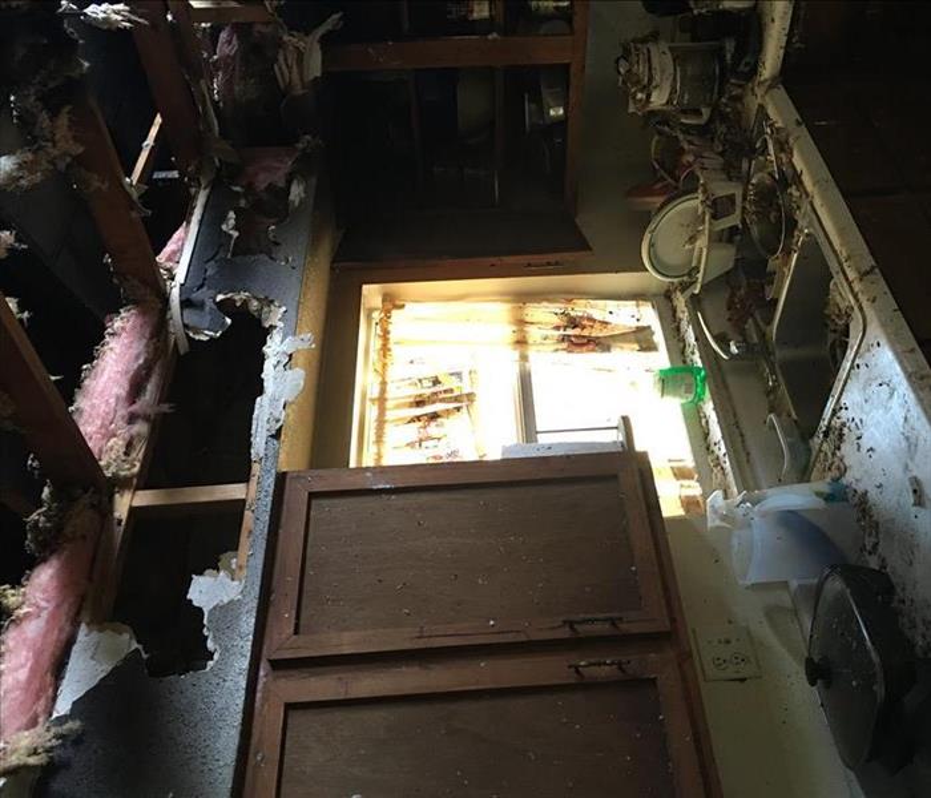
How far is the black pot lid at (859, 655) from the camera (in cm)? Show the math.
Endpoints: (857, 564), (857, 771)
Physical span ~ 38.2 cm
Span in pixels = 771 - 564 = 207 px
Focal length ~ 820 px
Depth = focal length * physical span / span in pixels = 820 * 38.2 / 207 = 151.3 cm
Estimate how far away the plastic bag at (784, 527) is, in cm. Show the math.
Endpoints: (707, 527), (855, 514)
Physical span ~ 32.9 cm
Span in pixels = sqrt((855 - 707)**2 + (527 - 514)**2) = 149 px
Depth = focal length * physical span / span in pixels = 820 * 32.9 / 149 = 181.1 cm
